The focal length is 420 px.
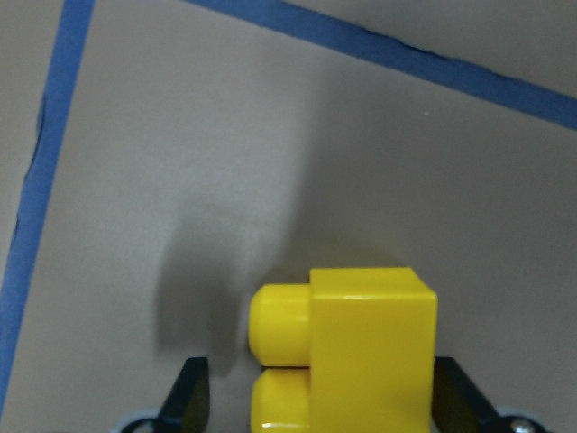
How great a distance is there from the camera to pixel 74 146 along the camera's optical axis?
15.7 centimetres

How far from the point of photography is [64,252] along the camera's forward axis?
0.540ft

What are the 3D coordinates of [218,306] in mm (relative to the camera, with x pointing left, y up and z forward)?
(31, -36, 170)

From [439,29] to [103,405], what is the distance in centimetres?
19.8

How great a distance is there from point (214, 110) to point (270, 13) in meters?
0.039

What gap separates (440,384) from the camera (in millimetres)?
136

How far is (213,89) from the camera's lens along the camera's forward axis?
0.501 ft

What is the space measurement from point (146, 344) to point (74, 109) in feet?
0.313

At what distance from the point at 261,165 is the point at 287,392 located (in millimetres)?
82

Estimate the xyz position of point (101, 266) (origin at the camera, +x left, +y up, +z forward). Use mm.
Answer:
(77, -20, 166)

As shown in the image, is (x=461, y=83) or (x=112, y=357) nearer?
(x=461, y=83)

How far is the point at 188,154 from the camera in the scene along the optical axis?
157 millimetres

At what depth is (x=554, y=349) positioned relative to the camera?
175 mm

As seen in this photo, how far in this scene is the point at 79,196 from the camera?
160 mm

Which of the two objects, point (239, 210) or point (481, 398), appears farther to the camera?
point (239, 210)

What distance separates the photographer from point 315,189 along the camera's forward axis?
160 mm

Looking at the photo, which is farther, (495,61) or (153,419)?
(495,61)
